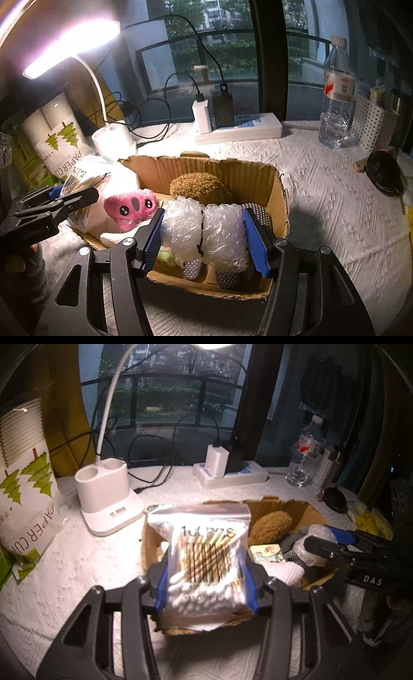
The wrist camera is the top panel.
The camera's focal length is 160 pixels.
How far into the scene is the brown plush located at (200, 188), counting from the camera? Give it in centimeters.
16.3
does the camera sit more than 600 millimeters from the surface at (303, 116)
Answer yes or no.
no
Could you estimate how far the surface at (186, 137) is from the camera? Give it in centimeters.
35.4
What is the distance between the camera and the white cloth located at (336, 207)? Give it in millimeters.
162
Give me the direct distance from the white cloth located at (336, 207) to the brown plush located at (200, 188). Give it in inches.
7.6
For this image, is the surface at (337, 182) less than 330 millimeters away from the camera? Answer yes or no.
yes
